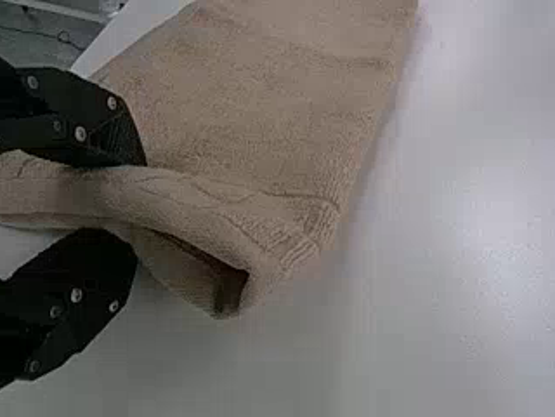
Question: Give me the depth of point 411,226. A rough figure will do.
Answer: 22 centimetres

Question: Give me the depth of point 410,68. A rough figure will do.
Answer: 32 centimetres

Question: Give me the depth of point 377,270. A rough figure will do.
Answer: 19 centimetres

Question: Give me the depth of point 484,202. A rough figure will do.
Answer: 23 centimetres

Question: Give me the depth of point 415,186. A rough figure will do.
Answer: 23 centimetres

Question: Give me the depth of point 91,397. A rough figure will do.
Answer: 14 centimetres

